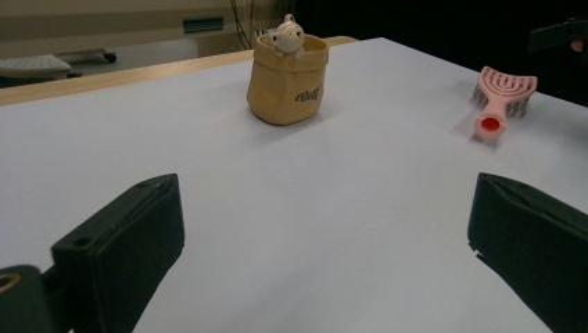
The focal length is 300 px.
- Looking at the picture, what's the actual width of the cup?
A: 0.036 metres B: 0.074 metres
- B
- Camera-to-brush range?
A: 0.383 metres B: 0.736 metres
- A
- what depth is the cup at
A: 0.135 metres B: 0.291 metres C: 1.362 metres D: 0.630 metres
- B
